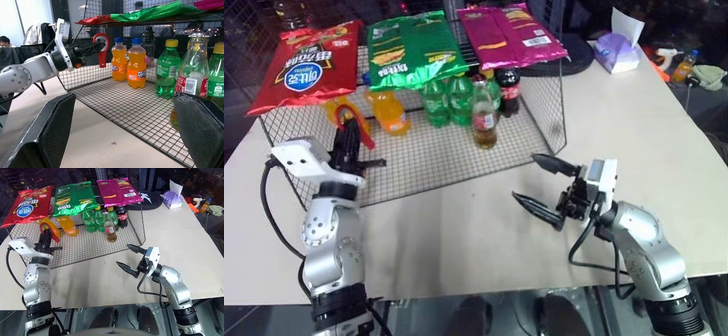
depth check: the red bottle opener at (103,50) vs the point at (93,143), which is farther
The red bottle opener at (103,50).
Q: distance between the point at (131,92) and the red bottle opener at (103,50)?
0.159m.
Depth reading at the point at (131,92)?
0.443m.
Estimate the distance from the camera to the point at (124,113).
0.333m.
